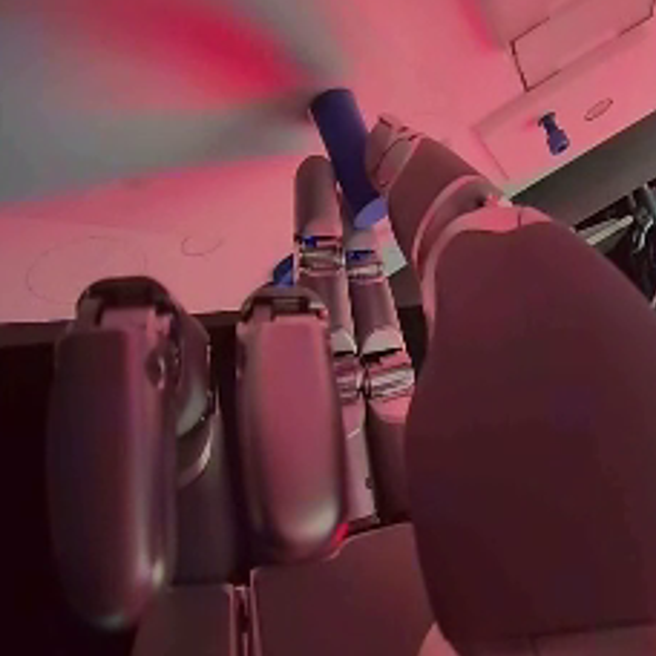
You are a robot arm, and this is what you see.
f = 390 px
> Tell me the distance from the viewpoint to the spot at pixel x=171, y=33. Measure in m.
Approximately 0.099m
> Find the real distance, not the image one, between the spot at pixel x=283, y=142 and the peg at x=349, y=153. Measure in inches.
Approximately 1.8in
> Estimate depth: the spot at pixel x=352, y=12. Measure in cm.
Approximately 11.0cm
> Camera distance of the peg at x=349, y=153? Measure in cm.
Approximately 12.8cm
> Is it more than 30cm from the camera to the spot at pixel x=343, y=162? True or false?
False
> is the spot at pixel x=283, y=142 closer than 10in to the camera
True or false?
True
